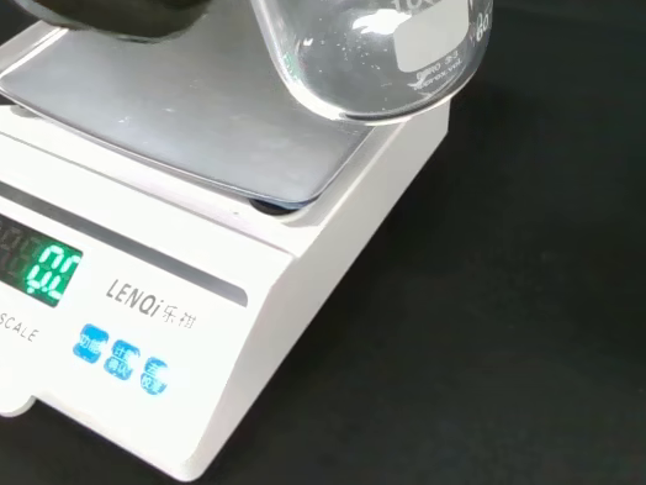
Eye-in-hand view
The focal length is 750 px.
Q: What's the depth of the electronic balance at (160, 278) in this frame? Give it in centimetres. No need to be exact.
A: 30
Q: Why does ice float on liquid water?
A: Ice floats because it is less dense than liquid water.
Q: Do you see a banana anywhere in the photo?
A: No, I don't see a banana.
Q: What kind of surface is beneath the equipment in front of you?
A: The equipment is on a plain black surface.
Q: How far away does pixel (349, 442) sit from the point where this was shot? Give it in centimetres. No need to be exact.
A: 31
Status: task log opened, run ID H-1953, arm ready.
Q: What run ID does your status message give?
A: The run ID is H-1953.
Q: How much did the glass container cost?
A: I can't tell what the glass container cost from a photo.
